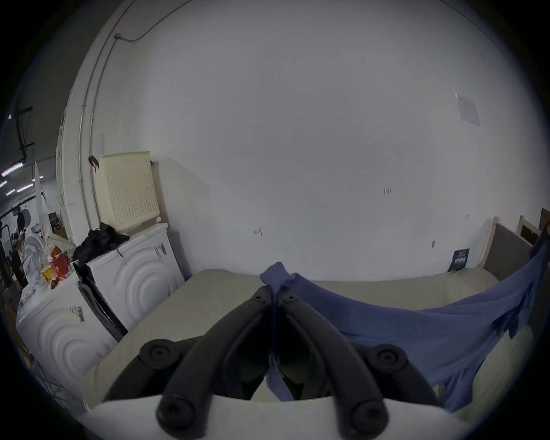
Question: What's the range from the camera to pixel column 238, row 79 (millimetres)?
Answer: 611

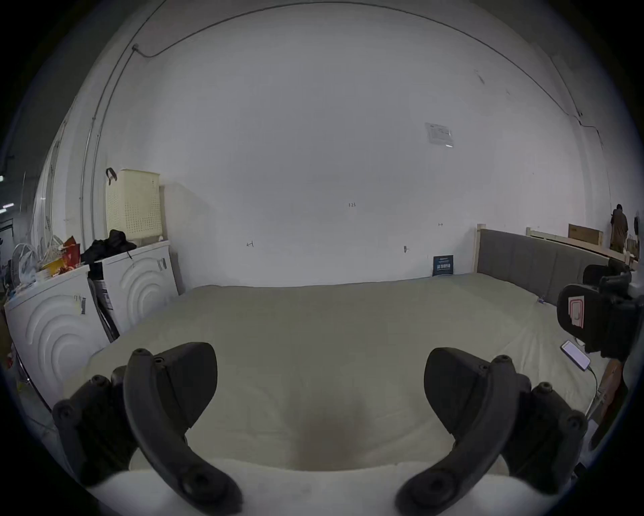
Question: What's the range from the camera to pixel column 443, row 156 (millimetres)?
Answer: 994

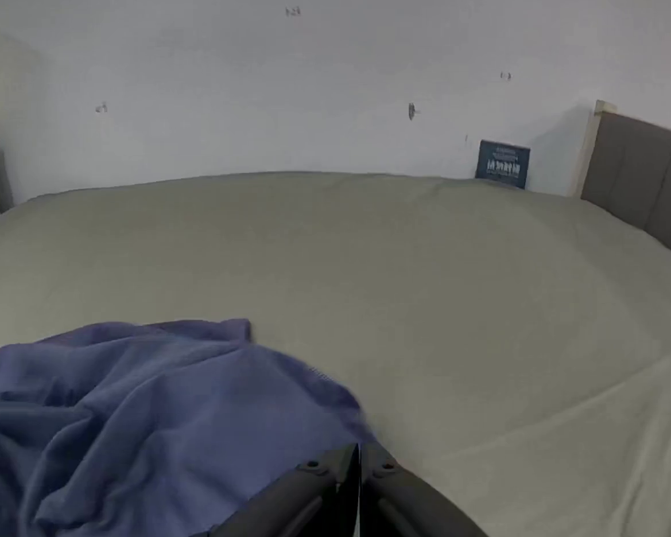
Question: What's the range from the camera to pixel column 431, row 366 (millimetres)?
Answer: 264

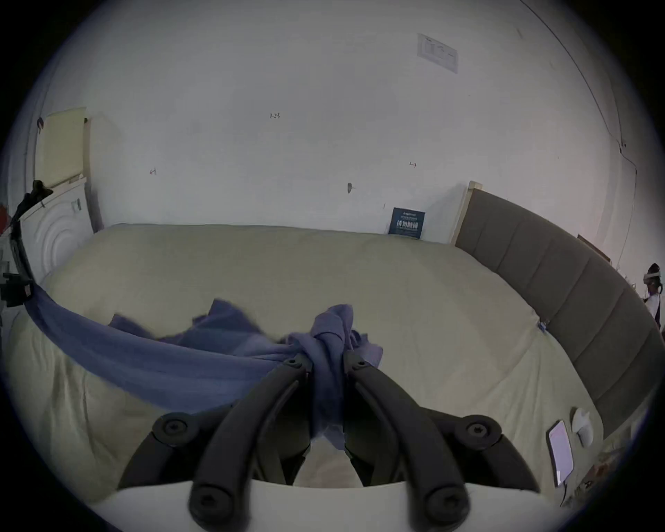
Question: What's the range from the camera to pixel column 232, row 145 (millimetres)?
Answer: 641

